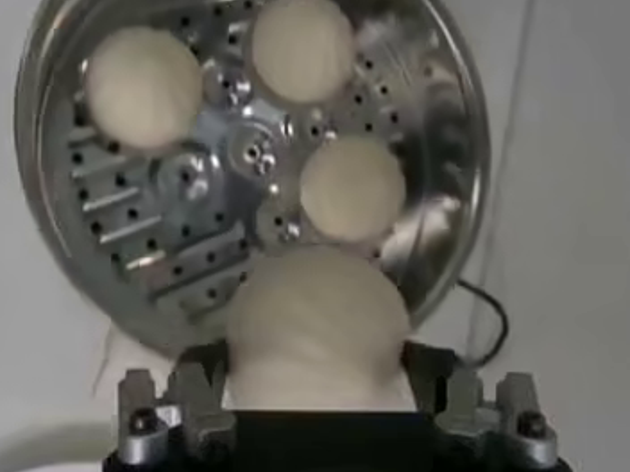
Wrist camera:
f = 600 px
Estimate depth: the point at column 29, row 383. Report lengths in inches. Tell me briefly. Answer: The point at column 29, row 383 has a depth from the camera of 19.0 in.
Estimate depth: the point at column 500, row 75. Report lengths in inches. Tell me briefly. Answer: The point at column 500, row 75 has a depth from the camera of 27.0 in.
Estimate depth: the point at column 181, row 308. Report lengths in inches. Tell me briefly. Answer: The point at column 181, row 308 has a depth from the camera of 15.4 in.
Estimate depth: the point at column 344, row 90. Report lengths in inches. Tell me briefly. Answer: The point at column 344, row 90 has a depth from the camera of 17.2 in.
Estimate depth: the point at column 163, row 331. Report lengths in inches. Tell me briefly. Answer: The point at column 163, row 331 has a depth from the camera of 13.7 in.
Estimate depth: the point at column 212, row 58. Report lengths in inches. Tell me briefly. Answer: The point at column 212, row 58 has a depth from the camera of 16.1 in.
